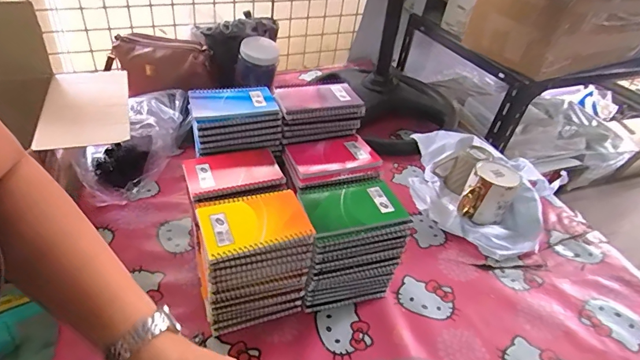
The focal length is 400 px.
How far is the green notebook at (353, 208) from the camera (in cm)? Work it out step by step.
Opposite edges: (307, 214), (397, 198)
Real size ≈ 12.5 cm
Apparent size = sqrt((397 - 307)^2 + (214 - 198)^2) = 91 px
Depth = focal length * real size / apparent size = 400 * 12.5 / 91 = 54.9 cm
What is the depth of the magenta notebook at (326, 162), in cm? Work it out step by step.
Opposite edges: (285, 171), (379, 155)
Real size ≈ 15.0 cm
Apparent size = sqrt((379 - 285)^2 + (171 - 155)^2) = 95 px
Depth = focal length * real size / apparent size = 400 * 15.0 / 95 = 63.2 cm
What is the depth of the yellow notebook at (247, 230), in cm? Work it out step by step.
Opposite edges: (200, 237), (308, 216)
Real size ≈ 13.9 cm
Apparent size = sqrt((308 - 200)^2 + (237 - 216)^2) = 110 px
Depth = focal length * real size / apparent size = 400 * 13.9 / 110 = 50.5 cm
